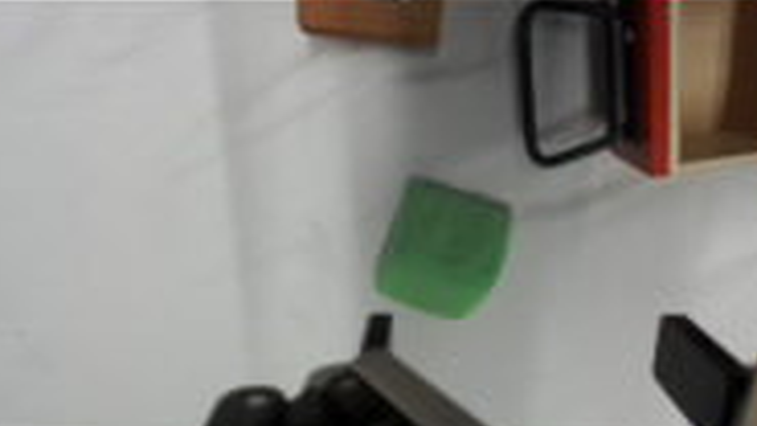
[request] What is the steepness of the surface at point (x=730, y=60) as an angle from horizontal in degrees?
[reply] 1°.
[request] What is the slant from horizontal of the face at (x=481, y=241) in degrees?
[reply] 34°.
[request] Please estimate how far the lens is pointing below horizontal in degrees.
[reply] 76°.
